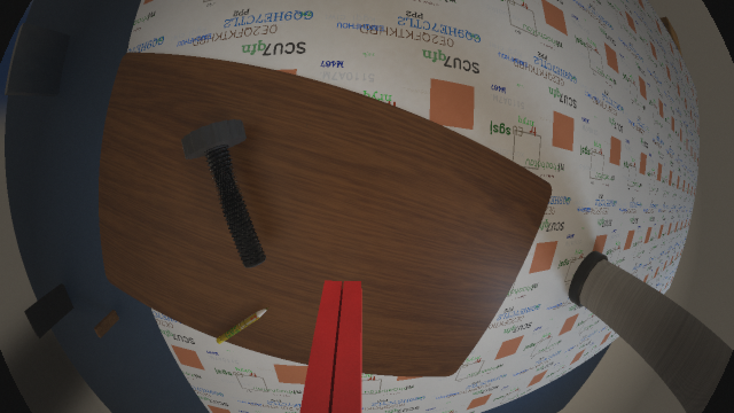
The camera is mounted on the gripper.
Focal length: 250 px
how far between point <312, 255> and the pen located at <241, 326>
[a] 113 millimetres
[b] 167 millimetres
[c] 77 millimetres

[a] 113 millimetres

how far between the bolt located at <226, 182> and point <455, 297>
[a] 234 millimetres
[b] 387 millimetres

[a] 234 millimetres

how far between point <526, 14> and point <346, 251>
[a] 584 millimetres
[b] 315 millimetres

[b] 315 millimetres

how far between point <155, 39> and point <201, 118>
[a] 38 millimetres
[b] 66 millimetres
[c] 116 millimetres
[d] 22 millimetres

[c] 116 millimetres

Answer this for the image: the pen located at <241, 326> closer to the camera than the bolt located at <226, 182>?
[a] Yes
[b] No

[b] No

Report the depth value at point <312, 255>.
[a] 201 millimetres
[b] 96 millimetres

[a] 201 millimetres

